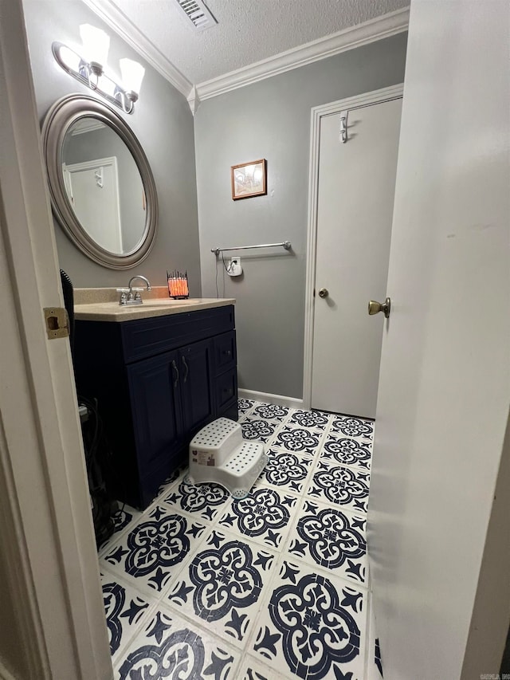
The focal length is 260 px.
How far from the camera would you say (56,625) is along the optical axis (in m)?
0.50

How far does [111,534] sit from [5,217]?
3.82ft

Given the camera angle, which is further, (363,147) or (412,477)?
(363,147)

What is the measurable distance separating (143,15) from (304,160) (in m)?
1.09

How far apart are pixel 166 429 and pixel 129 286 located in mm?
803

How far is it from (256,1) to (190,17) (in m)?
0.35

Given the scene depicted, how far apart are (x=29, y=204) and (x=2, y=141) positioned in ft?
0.26

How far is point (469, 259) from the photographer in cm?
29

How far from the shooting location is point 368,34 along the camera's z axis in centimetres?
147

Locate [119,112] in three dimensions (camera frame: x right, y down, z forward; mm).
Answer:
(-753, -1259, 1455)

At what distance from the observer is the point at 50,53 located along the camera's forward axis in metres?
1.14

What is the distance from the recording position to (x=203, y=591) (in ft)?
2.76

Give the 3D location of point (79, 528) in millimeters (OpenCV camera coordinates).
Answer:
(-346, 371, 517)

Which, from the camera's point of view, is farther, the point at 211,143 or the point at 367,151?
the point at 211,143

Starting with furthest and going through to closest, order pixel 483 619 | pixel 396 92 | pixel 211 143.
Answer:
pixel 211 143 → pixel 396 92 → pixel 483 619

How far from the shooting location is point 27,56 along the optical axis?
381 millimetres

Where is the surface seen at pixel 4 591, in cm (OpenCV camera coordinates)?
(-48, 49, 51)

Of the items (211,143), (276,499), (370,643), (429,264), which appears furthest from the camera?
(211,143)

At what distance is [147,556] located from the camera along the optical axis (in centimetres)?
96

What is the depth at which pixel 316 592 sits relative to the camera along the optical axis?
831 mm

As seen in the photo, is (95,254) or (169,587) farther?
(95,254)

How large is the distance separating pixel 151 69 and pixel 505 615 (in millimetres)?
2518

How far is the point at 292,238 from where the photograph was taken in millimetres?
1842
